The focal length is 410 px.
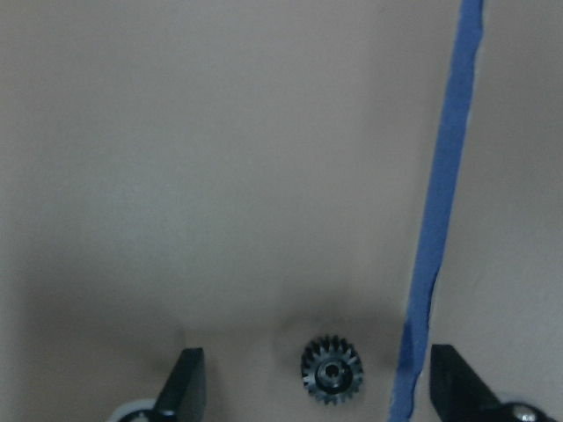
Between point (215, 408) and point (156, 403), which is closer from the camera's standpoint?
point (156, 403)

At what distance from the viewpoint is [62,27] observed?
0.144 meters

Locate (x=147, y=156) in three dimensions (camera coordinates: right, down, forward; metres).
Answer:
(-0.049, -0.020, 0.147)

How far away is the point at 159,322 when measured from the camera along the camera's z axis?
0.496 feet

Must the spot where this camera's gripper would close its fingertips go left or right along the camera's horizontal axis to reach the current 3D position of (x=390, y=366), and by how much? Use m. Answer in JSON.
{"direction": "right", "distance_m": 0.028}

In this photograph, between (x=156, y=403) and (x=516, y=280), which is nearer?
(x=156, y=403)

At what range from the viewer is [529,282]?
0.500 ft

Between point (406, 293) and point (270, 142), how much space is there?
7.5cm

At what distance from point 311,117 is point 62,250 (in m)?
0.103

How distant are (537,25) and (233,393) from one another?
175mm

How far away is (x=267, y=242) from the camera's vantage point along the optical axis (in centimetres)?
15.0

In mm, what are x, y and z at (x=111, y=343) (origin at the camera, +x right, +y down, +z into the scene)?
(-64, 49, 152)

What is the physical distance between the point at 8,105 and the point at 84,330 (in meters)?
0.086

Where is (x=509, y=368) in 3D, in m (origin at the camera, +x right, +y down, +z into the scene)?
(0.086, 0.059, 0.155)

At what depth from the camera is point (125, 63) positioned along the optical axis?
0.145 metres

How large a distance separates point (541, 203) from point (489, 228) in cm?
2.1

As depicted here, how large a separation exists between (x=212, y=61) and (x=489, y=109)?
0.101m

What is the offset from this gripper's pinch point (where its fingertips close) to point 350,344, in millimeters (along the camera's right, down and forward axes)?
(12, -9, -10)

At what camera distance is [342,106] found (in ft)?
0.482

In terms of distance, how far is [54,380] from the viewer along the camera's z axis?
0.152 metres

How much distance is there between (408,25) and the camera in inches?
5.72

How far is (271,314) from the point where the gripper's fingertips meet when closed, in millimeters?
27

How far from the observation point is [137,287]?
150mm

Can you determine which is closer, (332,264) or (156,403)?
(156,403)
